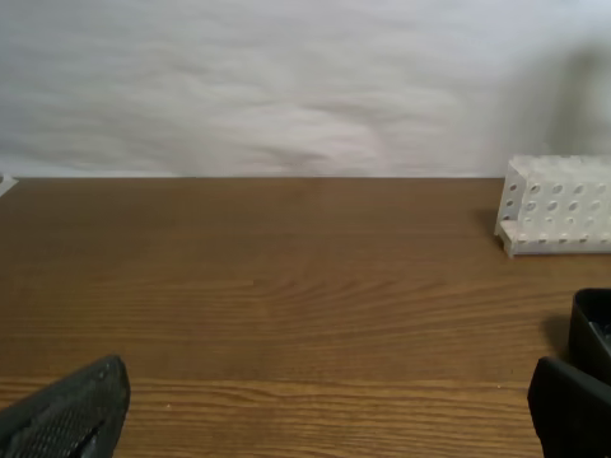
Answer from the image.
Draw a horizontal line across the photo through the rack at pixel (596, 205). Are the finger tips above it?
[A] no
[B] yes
[A] no
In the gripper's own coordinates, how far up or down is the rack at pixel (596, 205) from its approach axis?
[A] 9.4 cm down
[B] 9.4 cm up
[A] 9.4 cm down
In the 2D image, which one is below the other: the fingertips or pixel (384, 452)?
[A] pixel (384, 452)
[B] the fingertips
[A] pixel (384, 452)
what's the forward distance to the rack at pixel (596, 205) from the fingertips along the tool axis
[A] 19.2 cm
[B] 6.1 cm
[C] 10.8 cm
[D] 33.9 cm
[D] 33.9 cm
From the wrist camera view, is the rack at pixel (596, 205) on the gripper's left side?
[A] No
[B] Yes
[A] No
